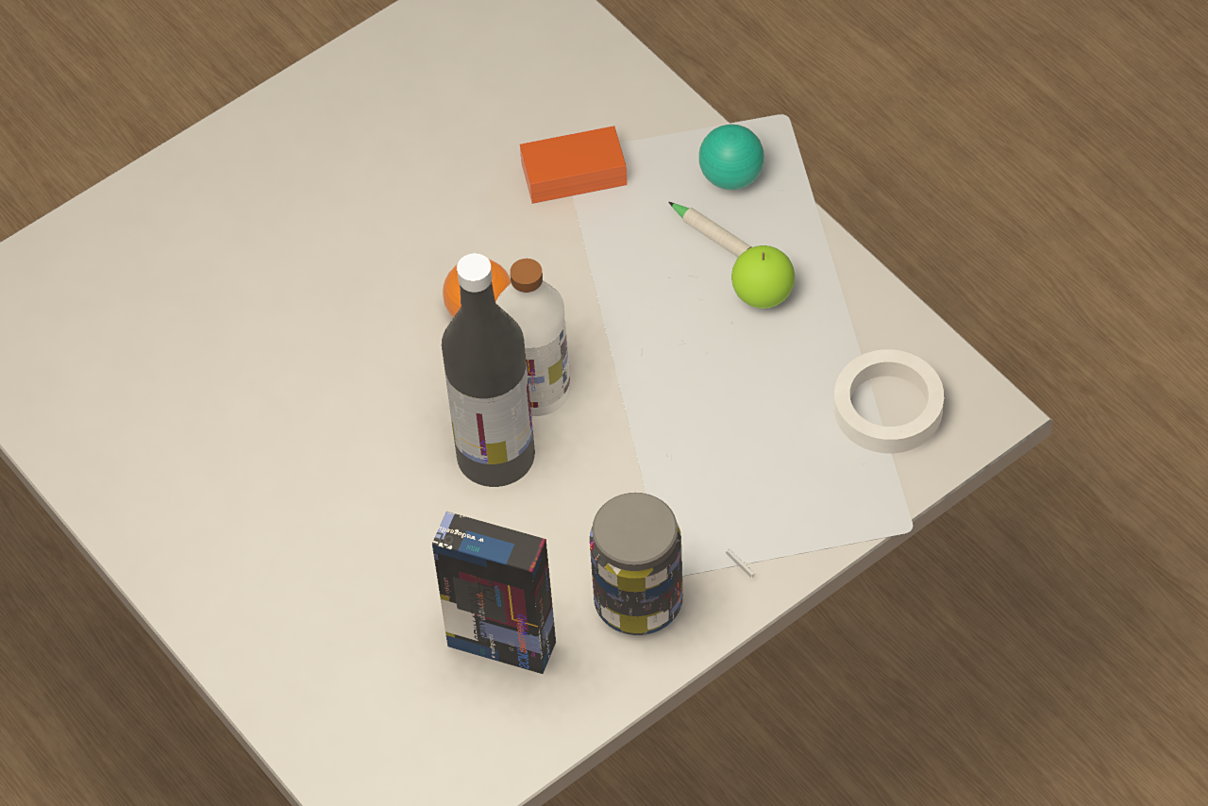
Operator: 0.2 m of clearance, enough for the jar? Answer yes or no.
Robot: yes
Operator: how wide the roll of tape is in metres?
Robot: approximately 0.10 m
Operator: For my lab report, what is the width of the box located at (573, 164) in metres?
Robot: approximately 0.06 m
Operator: Actual length of the box located at (573, 164), please. (Unit: metres)
Robot: approximately 0.10 m
Operator: Tell me the distance from the camera to the jar. (Unit: metres)
Robot: approximately 2.80 m
Operator: How far apart, point to point, are the box located at (573, 164) and the bottle located at (540, 334) in metres?
Robot: approximately 0.30 m
